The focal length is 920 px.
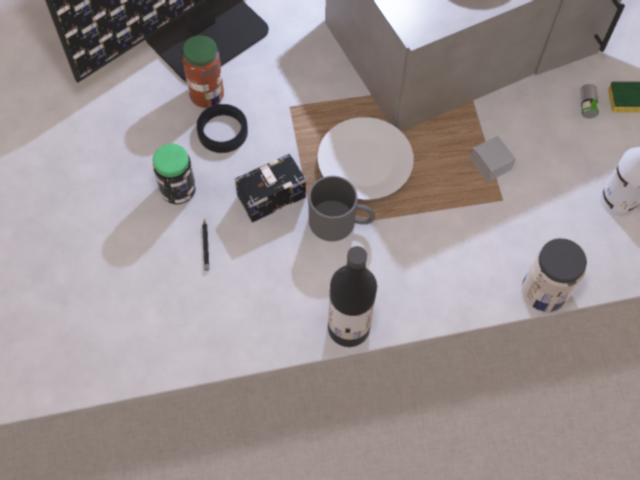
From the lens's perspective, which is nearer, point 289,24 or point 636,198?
point 636,198

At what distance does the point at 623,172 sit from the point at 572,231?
0.503 feet

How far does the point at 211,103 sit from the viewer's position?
1832 mm

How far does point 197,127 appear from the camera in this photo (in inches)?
70.85

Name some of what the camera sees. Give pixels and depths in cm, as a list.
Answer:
- battery (589, 101): 182.9 cm
- bottle (351, 300): 145.3 cm

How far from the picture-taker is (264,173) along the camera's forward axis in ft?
5.584

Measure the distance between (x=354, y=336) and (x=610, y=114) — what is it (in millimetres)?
724

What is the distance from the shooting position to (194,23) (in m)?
1.881

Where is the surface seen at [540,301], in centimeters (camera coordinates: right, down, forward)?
(38.9, 10.8, 162.7)

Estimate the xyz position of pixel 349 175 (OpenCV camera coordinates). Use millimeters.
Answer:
(57, -124, 1779)

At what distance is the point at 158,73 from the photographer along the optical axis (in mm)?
1884

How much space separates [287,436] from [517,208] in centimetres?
90.4

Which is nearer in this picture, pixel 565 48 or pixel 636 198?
pixel 636 198

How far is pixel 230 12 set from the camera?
1.944 m

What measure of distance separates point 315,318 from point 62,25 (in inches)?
26.68

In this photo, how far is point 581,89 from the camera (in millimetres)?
1855

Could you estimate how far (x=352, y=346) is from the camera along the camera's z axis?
1627 mm

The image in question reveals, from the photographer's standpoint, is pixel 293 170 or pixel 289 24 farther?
pixel 289 24
